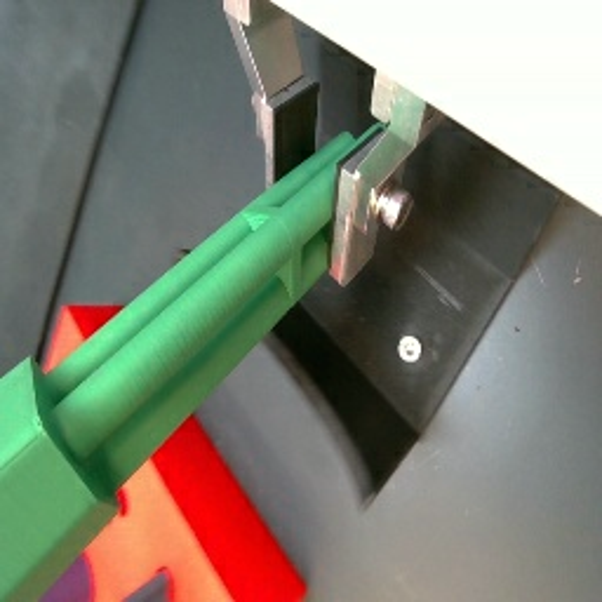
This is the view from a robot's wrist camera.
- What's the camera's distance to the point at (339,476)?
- Approx. 21.5 centimetres
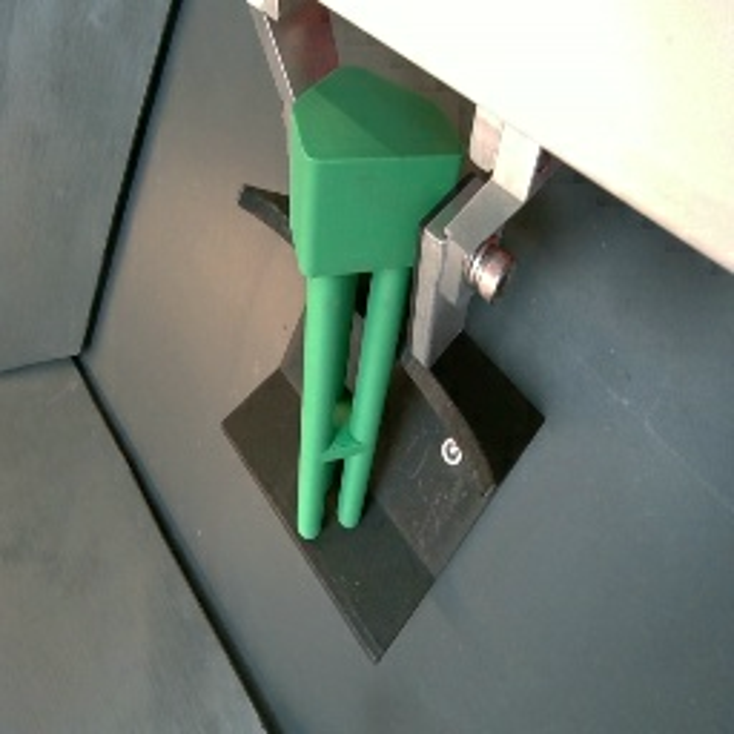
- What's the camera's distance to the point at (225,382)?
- Approx. 29.0 centimetres
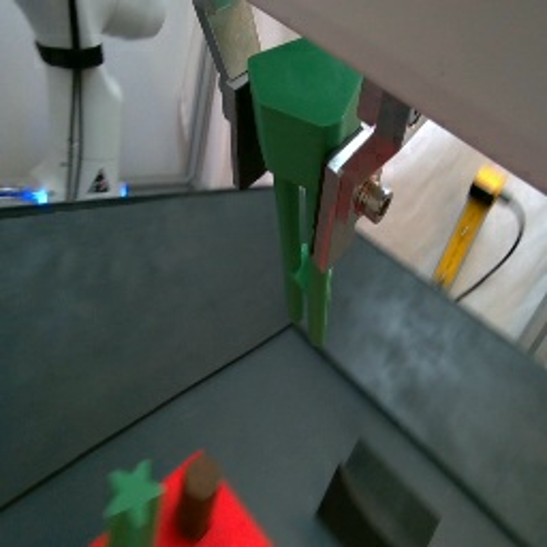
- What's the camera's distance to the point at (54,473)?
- Approx. 34.8 centimetres
